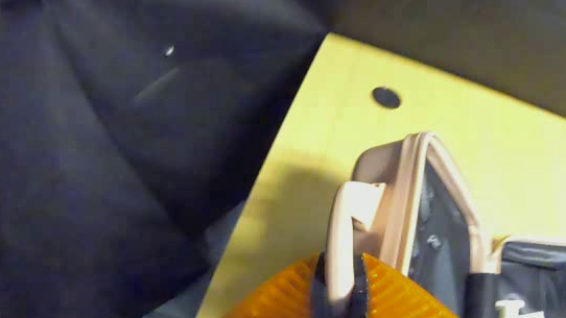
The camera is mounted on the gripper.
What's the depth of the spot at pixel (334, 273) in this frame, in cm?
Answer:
11.7cm.
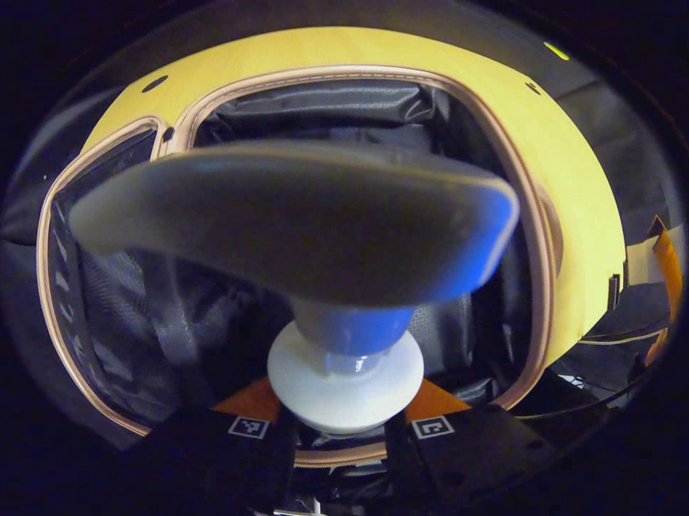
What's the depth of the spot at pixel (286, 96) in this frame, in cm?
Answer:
13.8cm.
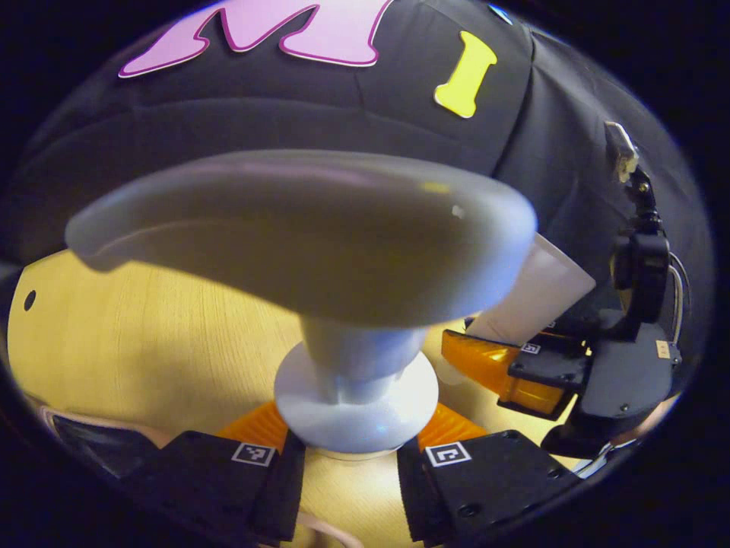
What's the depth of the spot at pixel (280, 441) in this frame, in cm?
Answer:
6.9cm.
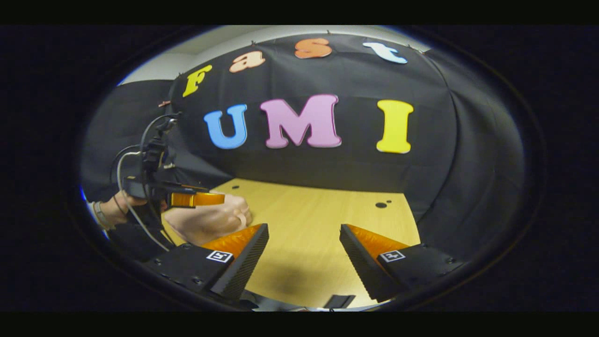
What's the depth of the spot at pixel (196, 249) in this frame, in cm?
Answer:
6.7cm.
